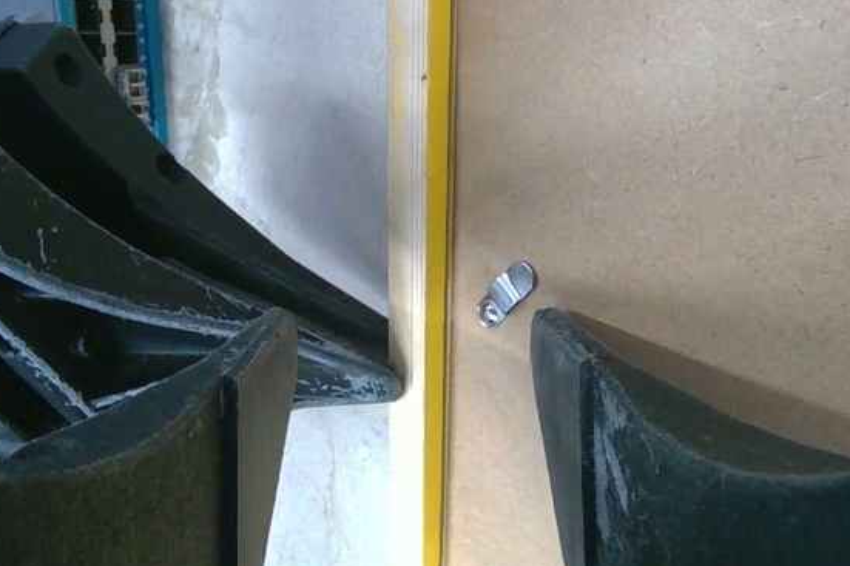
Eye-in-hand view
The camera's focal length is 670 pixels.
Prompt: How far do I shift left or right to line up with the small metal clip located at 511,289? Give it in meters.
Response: 0.023 metres right, roughly.

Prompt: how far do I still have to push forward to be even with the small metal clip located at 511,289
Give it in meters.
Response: 0.013 metres more.

